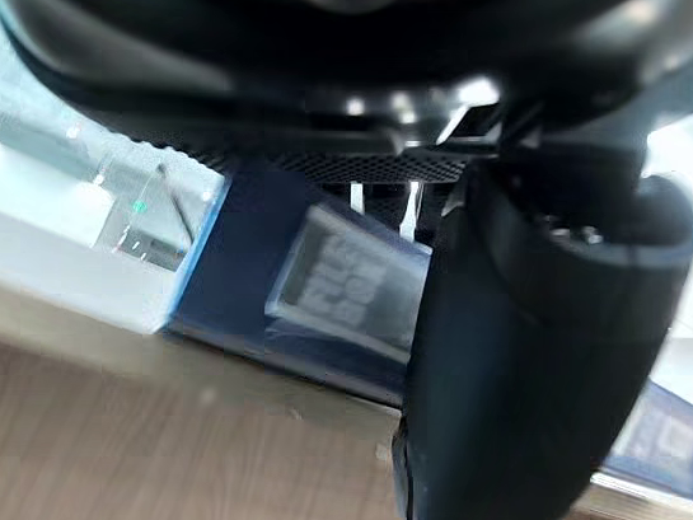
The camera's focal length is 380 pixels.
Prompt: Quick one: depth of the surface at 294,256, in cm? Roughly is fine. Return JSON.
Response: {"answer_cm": 9}

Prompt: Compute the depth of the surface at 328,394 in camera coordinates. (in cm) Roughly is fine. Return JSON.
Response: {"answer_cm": 11}

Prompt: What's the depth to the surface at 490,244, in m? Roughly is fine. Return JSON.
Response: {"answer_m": 0.05}

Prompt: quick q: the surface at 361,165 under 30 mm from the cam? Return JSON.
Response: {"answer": false}

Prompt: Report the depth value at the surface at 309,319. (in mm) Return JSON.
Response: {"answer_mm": 88}

